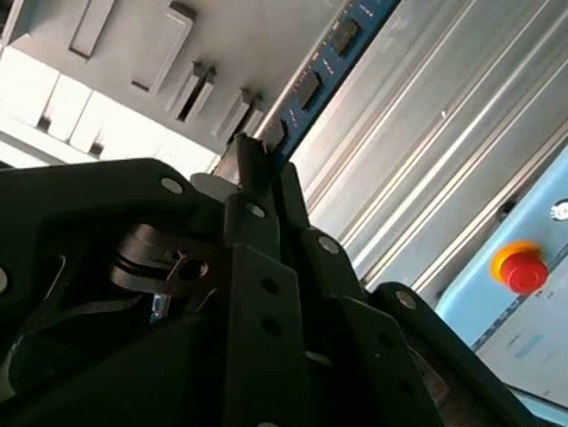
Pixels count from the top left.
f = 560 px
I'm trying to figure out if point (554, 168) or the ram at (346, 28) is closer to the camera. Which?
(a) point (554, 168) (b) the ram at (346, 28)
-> b
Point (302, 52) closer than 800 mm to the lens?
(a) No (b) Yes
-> b
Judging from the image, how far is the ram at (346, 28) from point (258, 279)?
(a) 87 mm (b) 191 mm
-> a
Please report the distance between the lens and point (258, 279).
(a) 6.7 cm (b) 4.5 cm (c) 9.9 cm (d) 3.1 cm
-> c
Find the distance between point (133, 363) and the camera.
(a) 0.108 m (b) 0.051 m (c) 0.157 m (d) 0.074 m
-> d
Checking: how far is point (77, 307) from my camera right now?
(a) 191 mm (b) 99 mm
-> b
